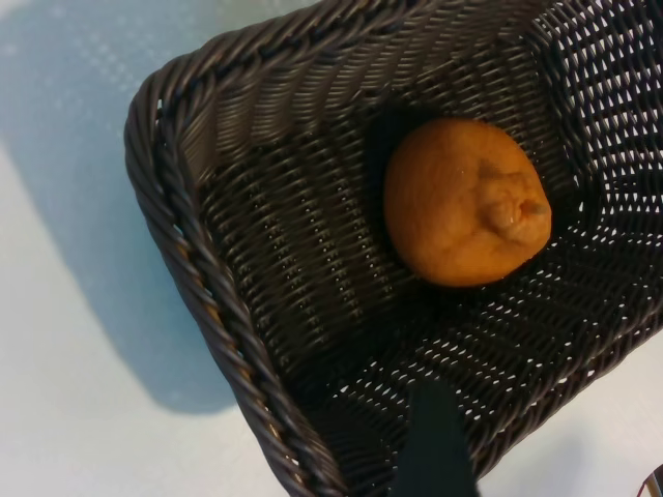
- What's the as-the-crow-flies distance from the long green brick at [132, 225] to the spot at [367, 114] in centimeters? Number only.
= Not found.
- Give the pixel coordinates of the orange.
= [466, 202]
